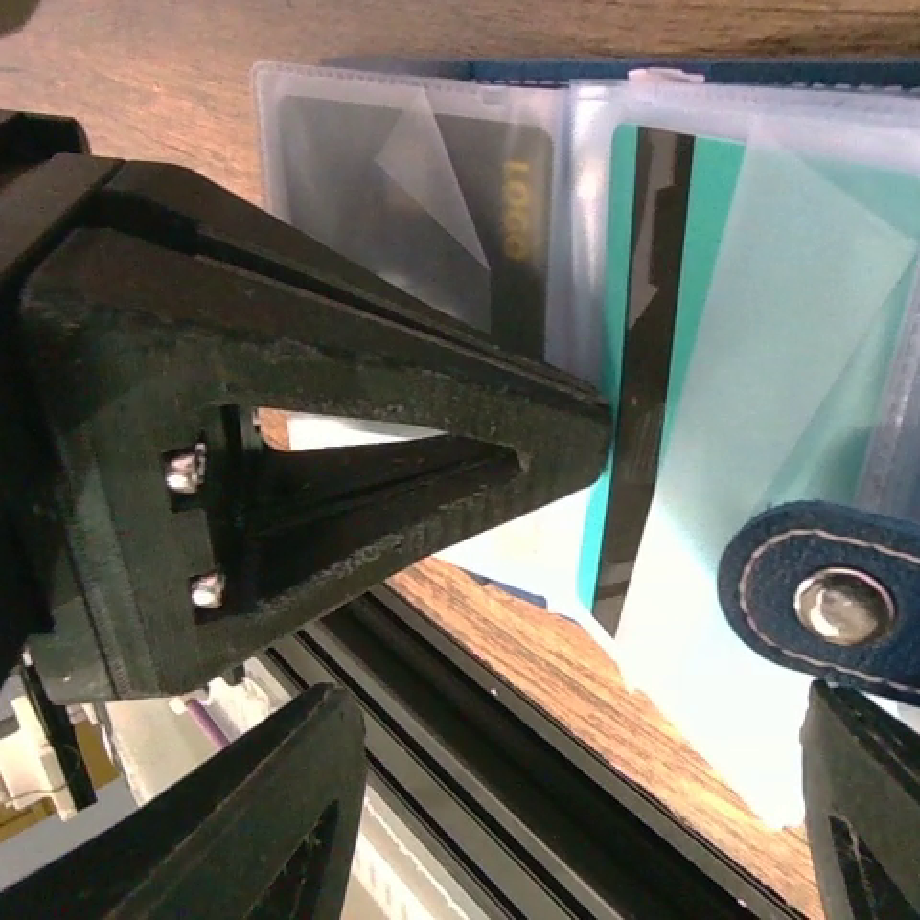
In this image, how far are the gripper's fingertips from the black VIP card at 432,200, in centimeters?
8.8 cm
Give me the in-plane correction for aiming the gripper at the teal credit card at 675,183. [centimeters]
Right: 1.2 cm / up: 6.3 cm
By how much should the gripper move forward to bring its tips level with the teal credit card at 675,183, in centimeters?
3.1 cm
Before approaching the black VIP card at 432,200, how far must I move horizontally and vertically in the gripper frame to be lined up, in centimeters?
Left: 2.6 cm / up: 5.8 cm
